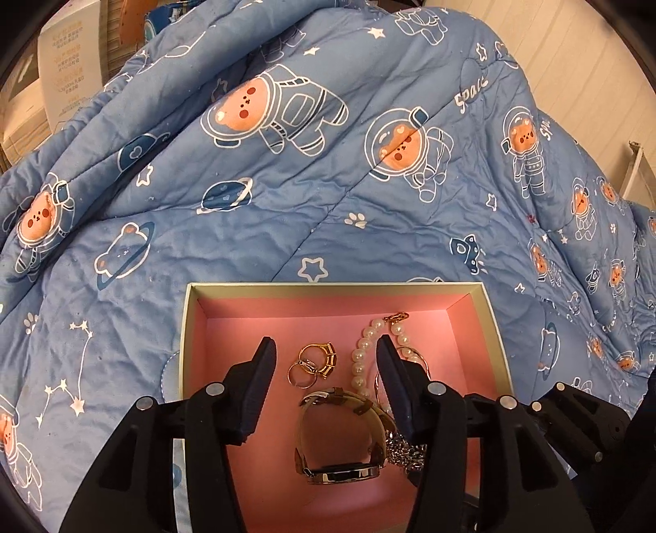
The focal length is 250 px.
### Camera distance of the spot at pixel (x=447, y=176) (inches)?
~9.4in

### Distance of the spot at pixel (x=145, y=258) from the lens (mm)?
~157mm

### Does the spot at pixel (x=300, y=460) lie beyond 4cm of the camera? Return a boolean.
true

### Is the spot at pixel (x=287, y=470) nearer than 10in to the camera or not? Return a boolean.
true

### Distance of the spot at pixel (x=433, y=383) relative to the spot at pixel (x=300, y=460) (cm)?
~8.3cm

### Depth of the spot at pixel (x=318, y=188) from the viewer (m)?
~0.219m

